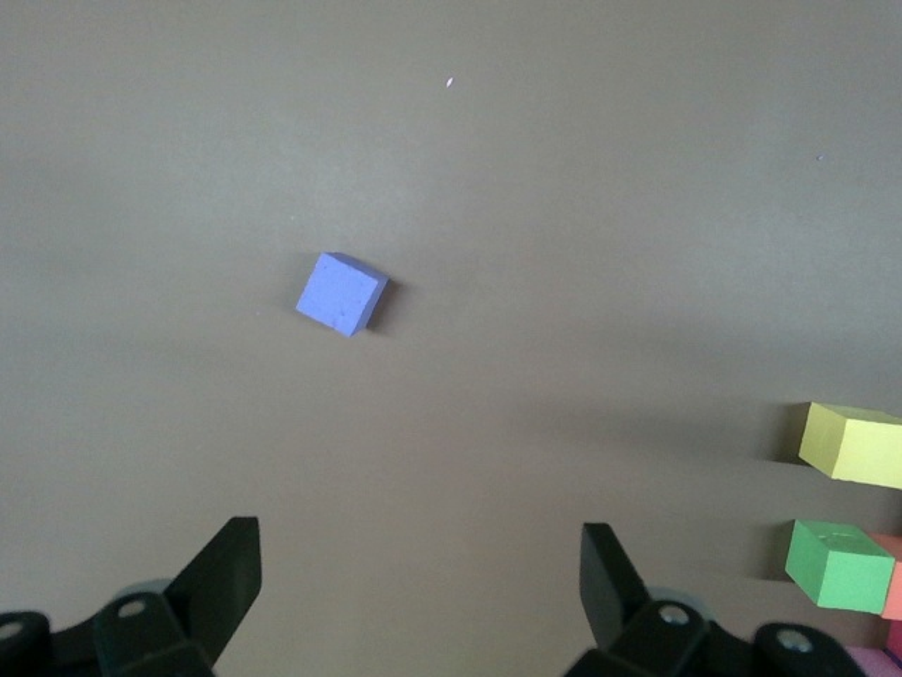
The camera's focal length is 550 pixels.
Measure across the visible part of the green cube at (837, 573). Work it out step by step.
Real size ≈ 8.8 cm
Edges: (830, 608), (848, 525)
Apparent size = sqrt((848 - 830)^2 + (608 - 525)^2) = 85 px
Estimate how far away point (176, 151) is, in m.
0.56
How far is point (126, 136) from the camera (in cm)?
56.4
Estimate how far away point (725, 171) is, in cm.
52.5
